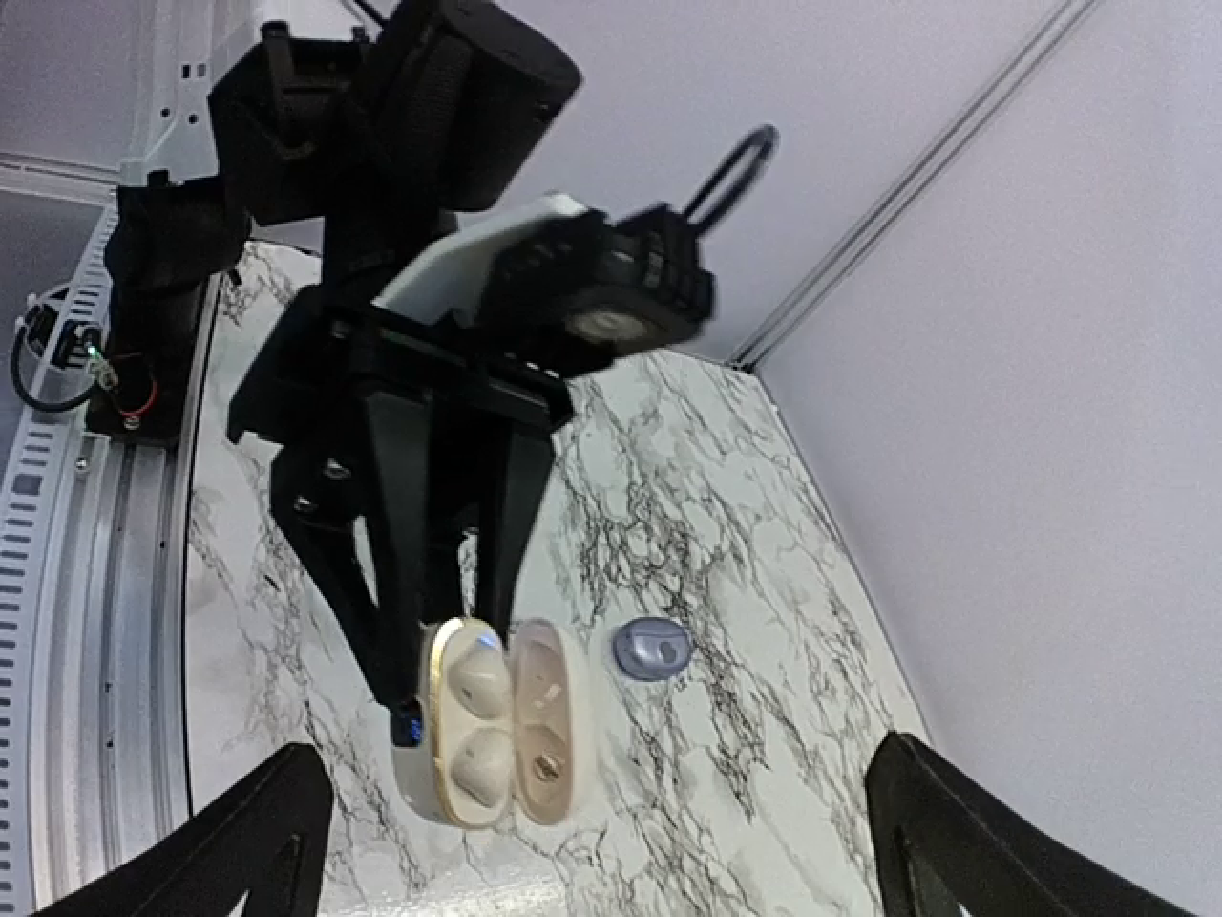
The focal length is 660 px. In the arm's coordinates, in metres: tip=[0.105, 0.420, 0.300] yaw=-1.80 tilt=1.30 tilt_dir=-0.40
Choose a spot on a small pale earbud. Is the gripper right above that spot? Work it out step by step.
Small pale earbud: pixel (482, 768)
Where the gripper would land: (310, 898)
Error right in the picture ≈ 0.002 m
Error up in the picture ≈ 0.019 m
Picture right, in the arm's axes = (cos(yaw), sin(yaw)) = (cos(-1.80), sin(-1.80)) = (-0.227, -0.974)
Picture up, in the arm's axes = (-sin(yaw), cos(yaw)) = (0.974, -0.227)
Move = error right × picture right + error up × picture up = 0.002 × (-0.227, -0.974) + 0.019 × (0.974, -0.227) = (0.018, -0.006) m
New position = tip + move = (0.105, 0.420) + (0.018, -0.006) = (0.123, 0.414) m
Distance to move = √(0.018² + (-0.006)²) = 0.019 m
Lined up (within 0.02 m)? 0.019 < 0.02, so yes
